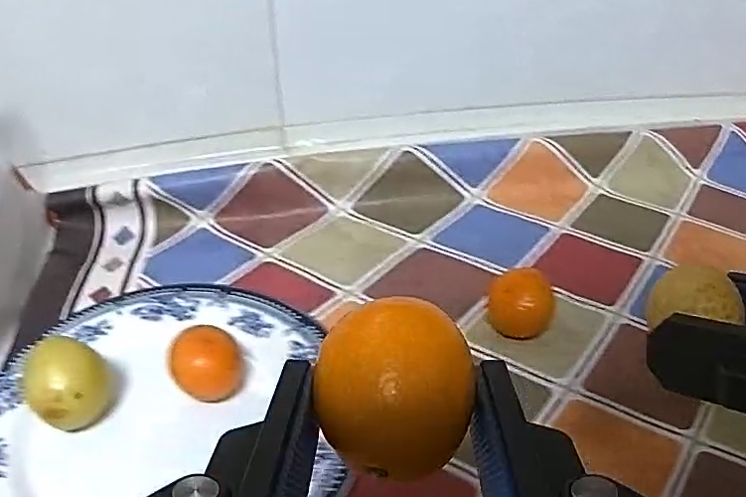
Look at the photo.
**Question:** If this photo were cropped to just its left half, would most of the small tangerine at (x=205, y=363) survive the crop?
**Answer:** yes

**Question:** Between the small tangerine at (x=205, y=363) and the image centre, which has the smaller pixel x-coordinate, the object or the centre?
**Answer:** the object

**Question:** Which way should the blue-and-white plate at (x=4, y=442) slide to reach the nearer side edge of the photo, left or right?
**Answer:** left

